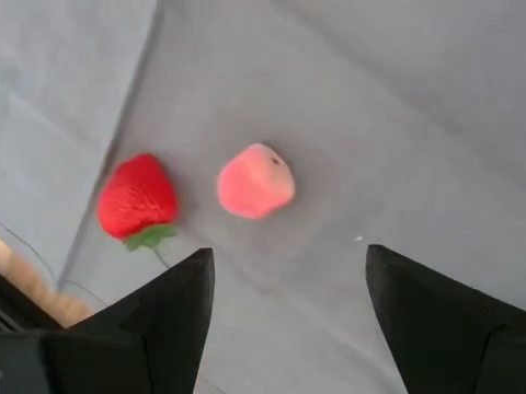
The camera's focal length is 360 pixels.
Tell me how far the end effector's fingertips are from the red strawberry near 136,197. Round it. That's about 9 centimetres.
